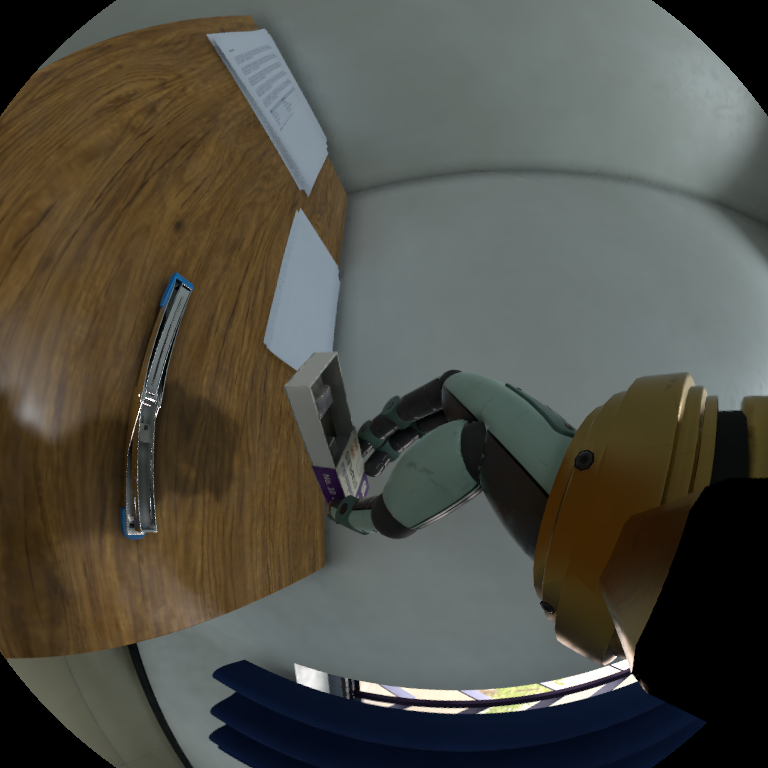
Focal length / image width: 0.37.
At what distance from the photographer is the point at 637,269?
1.101ft

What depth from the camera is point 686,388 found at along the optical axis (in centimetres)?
2.9

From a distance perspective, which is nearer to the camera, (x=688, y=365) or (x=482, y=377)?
(x=482, y=377)

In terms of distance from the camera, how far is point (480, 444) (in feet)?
0.24

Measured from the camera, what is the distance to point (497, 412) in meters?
0.07

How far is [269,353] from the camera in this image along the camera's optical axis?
28.1cm

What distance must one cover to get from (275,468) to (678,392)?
302mm

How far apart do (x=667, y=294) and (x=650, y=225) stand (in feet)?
0.68

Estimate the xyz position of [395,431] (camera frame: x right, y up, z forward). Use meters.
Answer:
(0.007, -0.027, 0.161)

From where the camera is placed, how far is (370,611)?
296mm

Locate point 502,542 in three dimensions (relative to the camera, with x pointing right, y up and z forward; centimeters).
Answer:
(14.6, -19.5, 28.8)

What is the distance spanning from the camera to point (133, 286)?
12.5cm

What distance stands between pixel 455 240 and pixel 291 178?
0.972ft

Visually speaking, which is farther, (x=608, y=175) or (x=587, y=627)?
(x=608, y=175)

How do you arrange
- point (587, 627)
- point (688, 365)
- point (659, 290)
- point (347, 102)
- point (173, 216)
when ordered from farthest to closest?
point (347, 102) > point (659, 290) > point (688, 365) > point (173, 216) > point (587, 627)

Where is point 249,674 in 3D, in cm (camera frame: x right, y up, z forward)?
(-20.7, -44.7, 23.0)

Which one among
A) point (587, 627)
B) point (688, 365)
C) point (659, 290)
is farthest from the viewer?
point (659, 290)

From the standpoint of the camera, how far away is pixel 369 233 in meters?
0.51

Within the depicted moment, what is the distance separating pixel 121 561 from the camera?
9.1 cm

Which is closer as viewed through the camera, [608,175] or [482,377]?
[482,377]

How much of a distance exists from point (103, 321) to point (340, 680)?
2.246 ft

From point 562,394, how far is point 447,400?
0.31 m

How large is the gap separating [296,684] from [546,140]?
44.31 inches
